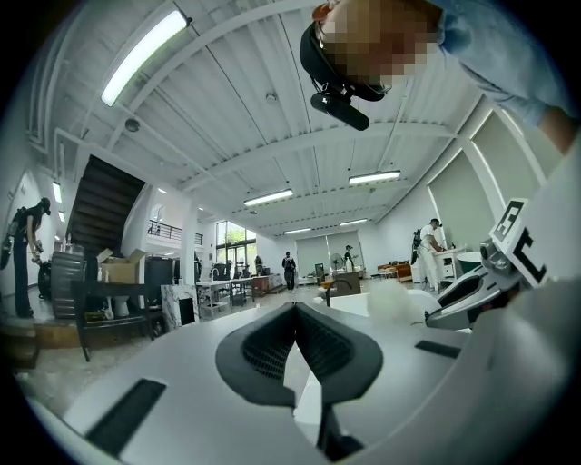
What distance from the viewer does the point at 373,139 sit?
191.3cm

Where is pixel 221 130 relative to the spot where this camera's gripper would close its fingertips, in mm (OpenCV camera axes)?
(-1047, -1556, 1458)

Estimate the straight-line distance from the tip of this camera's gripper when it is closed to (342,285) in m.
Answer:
2.77

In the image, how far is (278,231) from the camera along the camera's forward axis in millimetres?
5175

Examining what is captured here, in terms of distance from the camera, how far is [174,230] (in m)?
6.91

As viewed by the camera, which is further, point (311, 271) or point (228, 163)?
point (311, 271)

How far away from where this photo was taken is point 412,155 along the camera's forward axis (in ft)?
7.18

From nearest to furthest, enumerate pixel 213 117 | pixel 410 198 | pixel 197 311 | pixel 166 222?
pixel 213 117
pixel 197 311
pixel 410 198
pixel 166 222

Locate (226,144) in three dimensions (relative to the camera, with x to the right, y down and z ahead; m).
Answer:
(-1.067, -1.436, 1.847)

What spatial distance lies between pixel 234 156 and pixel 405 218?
17.118 ft

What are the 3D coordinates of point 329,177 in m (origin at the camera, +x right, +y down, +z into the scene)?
(0.860, -1.330, 3.021)

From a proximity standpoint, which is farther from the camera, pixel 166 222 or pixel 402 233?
pixel 166 222

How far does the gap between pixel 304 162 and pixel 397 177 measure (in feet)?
8.75

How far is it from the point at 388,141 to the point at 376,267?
4.39 meters

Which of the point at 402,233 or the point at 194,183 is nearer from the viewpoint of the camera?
the point at 194,183

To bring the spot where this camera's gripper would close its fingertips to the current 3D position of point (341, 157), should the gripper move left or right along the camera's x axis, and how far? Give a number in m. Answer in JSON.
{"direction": "right", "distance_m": 0.934}

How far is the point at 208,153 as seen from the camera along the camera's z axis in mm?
1914

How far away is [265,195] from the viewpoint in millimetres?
2973

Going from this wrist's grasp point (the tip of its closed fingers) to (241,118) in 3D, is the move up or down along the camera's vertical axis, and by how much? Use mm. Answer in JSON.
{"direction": "up", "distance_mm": 1616}

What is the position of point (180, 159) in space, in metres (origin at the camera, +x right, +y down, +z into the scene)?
(-2.004, -1.333, 1.852)

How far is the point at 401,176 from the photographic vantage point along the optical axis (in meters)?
2.99

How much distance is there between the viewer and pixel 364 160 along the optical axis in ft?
8.05

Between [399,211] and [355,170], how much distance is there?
277.7 cm

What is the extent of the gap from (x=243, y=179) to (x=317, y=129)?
1.79 meters

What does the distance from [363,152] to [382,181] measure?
1.47m

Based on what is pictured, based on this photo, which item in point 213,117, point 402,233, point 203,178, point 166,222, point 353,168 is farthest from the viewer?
point 166,222

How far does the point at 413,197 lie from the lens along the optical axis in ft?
11.09
